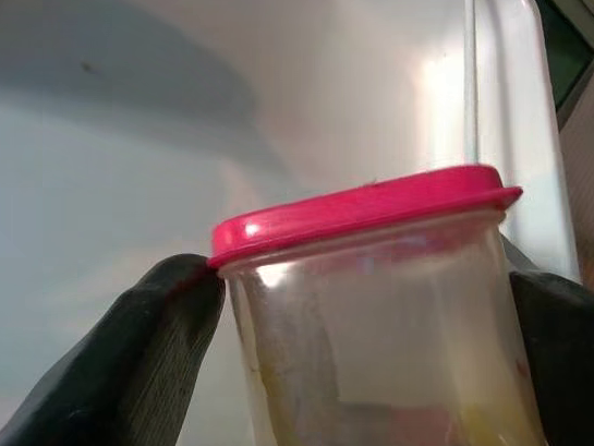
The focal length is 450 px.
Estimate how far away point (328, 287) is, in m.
0.084
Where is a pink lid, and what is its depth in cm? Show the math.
Position in the image: (456, 190)
Edge pixels: (213, 241), (501, 183)
Span in the image = sqrt((501 - 213)^2 + (241 - 183)^2) = 294 px
True span ≈ 5.3 cm
Depth = focal length * true span / span in the image = 450 * 5.3 / 294 = 8.1 cm
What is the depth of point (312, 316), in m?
0.085
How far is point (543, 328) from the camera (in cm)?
8.1
